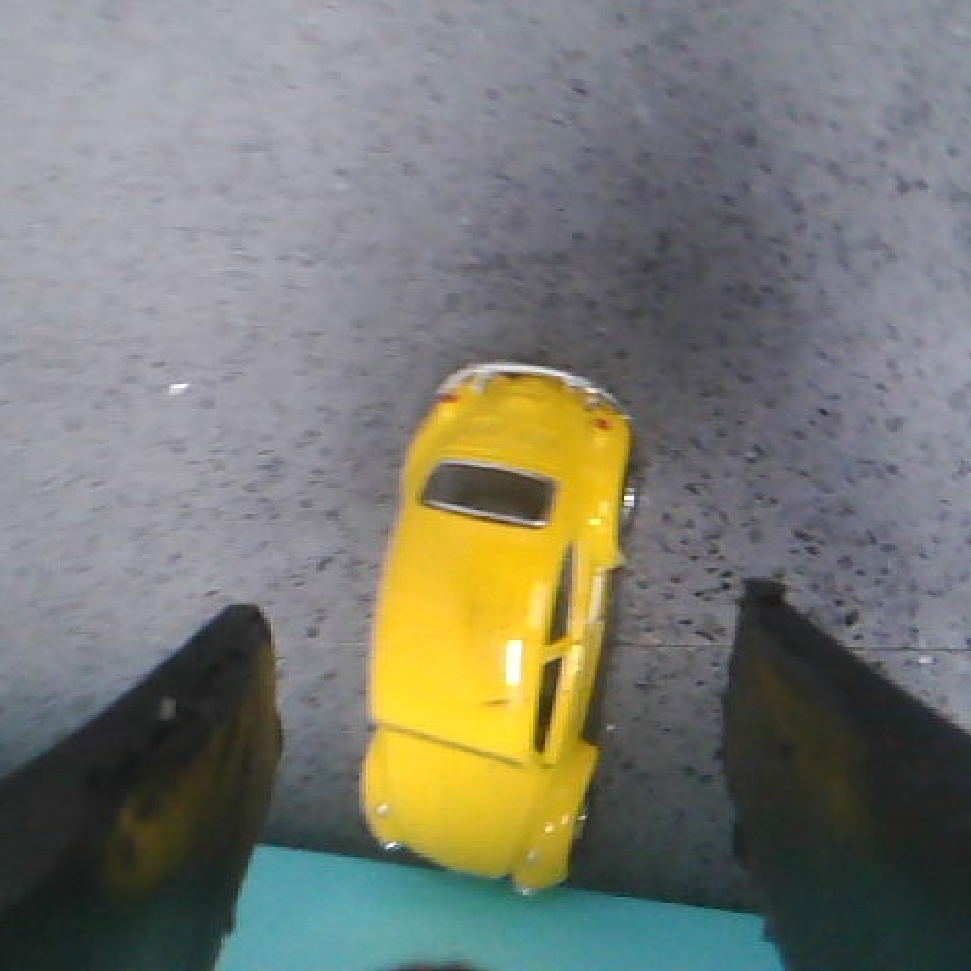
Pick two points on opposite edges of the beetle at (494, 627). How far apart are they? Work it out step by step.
Physical size ~ 9.9 cm
Opposite edges: (460, 870), (532, 366)
Apparent size = sqrt((532 - 460)**2 + (870 - 366)**2) = 509 px
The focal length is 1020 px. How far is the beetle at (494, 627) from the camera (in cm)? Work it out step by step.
Depth = focal length * physical size / apparent size = 1020 * 9.9 / 509 = 19.8 cm
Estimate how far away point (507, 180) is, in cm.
21.6
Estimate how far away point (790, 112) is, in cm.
19.6
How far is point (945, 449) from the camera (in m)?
0.191
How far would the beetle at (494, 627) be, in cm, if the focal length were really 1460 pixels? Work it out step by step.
Depth = focal length * physical size / apparent size = 1460 * 9.9 / 509 = 28.4 cm
